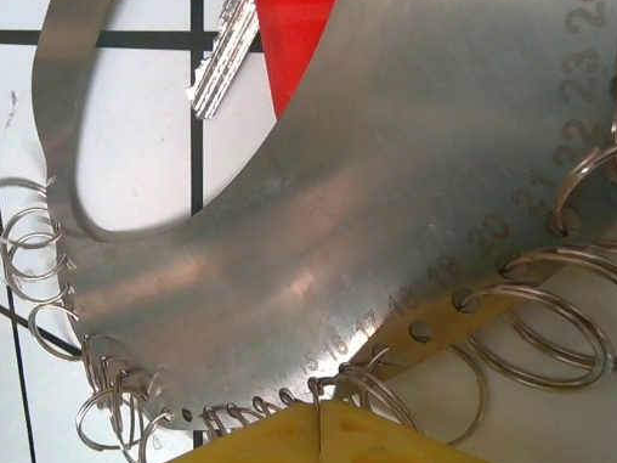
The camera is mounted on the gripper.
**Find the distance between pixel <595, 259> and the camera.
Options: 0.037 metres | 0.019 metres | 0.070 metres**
0.070 metres

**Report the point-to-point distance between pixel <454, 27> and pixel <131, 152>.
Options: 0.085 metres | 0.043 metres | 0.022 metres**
0.085 metres

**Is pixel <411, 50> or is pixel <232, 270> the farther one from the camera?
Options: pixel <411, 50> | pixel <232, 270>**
pixel <232, 270>

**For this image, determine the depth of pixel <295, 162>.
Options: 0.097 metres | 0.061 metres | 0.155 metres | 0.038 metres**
0.097 metres

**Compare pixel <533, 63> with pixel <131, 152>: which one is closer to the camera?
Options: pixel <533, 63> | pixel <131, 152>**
pixel <533, 63>

